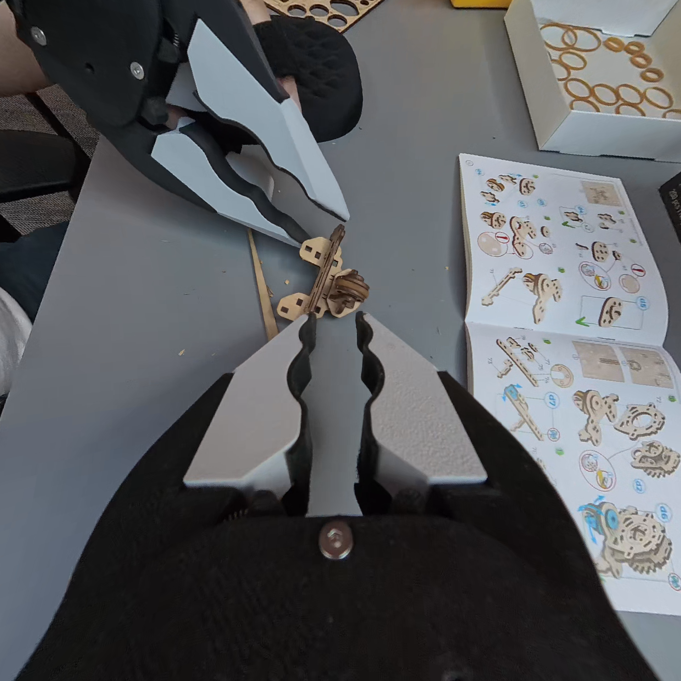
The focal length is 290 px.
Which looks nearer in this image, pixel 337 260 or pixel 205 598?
pixel 205 598

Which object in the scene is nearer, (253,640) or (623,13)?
(253,640)

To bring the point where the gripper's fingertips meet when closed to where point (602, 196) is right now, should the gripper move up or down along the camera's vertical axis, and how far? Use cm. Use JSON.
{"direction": "up", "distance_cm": 10.4}

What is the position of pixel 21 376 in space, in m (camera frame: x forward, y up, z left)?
(0.160, -0.020, 0.179)

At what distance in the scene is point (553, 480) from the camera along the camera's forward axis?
6.50 inches

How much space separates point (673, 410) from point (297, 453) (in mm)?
245

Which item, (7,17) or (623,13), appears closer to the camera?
(7,17)

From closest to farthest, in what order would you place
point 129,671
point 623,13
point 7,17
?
point 129,671, point 7,17, point 623,13

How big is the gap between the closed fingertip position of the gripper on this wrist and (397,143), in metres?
0.179

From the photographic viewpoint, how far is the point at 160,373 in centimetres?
16.7

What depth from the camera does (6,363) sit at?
0.747 feet

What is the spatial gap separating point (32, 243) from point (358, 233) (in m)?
0.359

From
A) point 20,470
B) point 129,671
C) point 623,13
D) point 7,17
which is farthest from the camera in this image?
point 623,13

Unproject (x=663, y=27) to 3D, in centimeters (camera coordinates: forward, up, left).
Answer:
(29.8, 32.6, -33.7)

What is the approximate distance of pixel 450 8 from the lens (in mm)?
299

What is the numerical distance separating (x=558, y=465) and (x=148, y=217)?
306 mm

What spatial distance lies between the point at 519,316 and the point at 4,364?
15.34 inches

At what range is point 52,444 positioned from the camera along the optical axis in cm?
15.2

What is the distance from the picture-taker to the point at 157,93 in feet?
0.460

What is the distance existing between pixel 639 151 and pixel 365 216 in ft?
0.828

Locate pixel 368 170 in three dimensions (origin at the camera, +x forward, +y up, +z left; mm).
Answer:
(227, 135, -22)

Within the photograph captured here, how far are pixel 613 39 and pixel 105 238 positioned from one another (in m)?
0.524

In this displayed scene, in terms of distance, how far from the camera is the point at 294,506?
0.152 m

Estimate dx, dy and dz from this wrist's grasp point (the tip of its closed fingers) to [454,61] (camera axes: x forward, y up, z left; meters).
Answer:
(0.121, 0.255, -0.111)

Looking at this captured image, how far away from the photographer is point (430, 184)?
227 millimetres

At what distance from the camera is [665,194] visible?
23.9 cm

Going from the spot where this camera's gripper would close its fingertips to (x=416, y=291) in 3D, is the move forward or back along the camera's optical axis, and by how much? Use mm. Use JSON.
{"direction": "forward", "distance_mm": 45}
